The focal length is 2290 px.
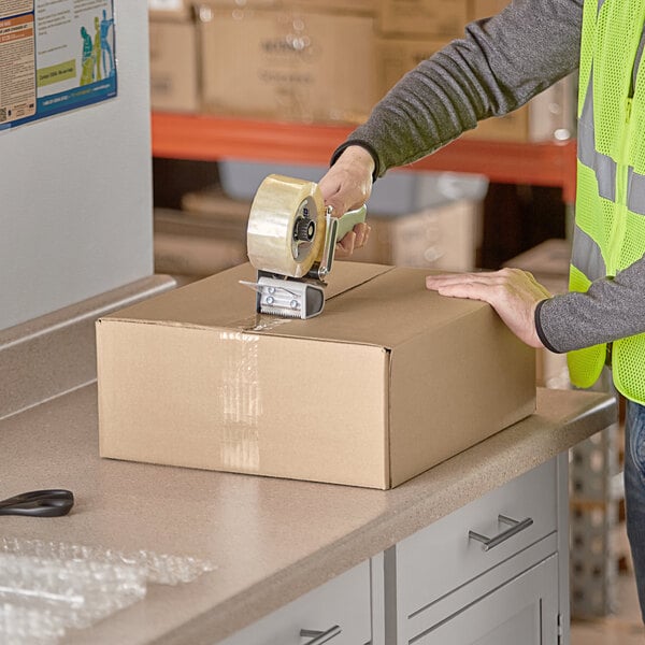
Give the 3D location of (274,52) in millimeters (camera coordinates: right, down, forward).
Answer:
(-114, -643, 5454)

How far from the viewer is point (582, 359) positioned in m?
2.94

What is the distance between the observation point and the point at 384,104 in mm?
3105

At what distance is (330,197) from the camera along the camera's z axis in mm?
2889

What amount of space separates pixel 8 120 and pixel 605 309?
857mm

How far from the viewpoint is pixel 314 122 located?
17.9 ft

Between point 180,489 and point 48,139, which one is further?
point 48,139

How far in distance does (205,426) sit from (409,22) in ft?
9.12

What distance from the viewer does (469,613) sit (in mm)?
2733

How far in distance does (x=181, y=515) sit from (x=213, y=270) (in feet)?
11.6

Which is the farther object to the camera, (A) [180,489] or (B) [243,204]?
(B) [243,204]

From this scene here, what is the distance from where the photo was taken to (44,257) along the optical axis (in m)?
3.17

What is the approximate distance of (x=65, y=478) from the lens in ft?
8.54

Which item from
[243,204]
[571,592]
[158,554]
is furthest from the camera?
[243,204]

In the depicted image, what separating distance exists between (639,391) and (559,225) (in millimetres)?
3864

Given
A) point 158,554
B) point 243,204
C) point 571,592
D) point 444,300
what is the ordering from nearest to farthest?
point 158,554, point 444,300, point 571,592, point 243,204

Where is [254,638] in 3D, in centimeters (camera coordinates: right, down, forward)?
(-7, 30, 219)

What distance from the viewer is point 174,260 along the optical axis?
5985mm

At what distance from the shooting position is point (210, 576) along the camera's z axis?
2157 millimetres

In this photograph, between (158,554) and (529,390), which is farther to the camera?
(529,390)

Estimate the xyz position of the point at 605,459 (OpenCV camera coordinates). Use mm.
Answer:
(618, 299, 5002)

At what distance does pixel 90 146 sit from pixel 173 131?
2.56 meters

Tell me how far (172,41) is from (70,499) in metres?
3.32
